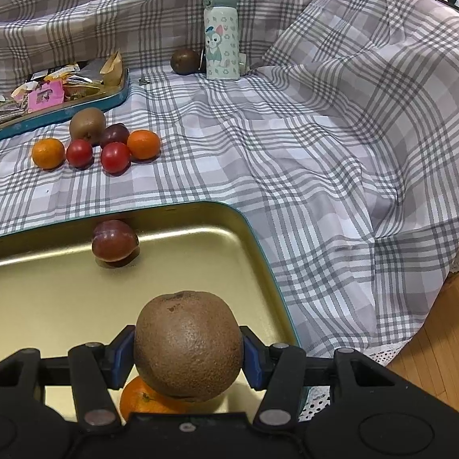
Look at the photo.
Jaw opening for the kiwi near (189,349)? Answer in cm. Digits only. 4.4
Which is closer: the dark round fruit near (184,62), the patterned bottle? patterned bottle
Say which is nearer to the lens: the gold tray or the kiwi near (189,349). kiwi
